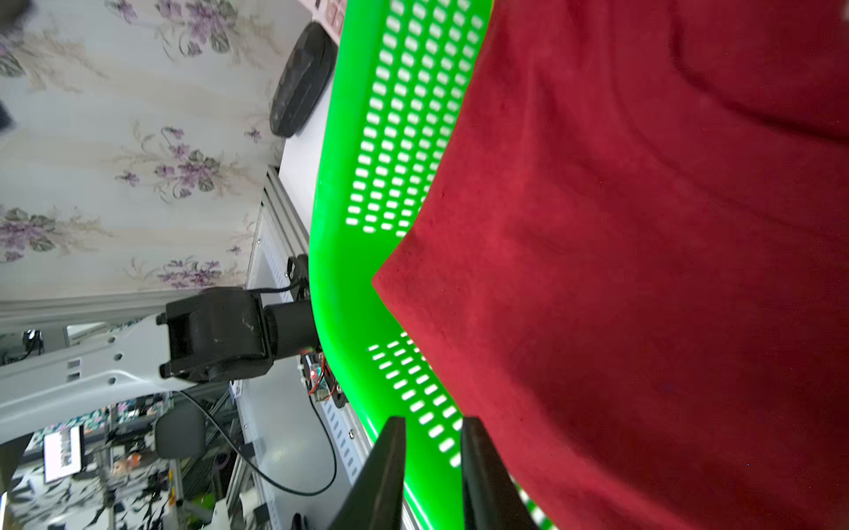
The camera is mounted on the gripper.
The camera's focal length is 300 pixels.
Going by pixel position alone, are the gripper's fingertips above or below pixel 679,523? Above.
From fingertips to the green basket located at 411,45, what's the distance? 16.2 cm.
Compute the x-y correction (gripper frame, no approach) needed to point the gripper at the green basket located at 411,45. 0.9 cm left, 11.3 cm up.
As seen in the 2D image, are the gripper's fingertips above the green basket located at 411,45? No.
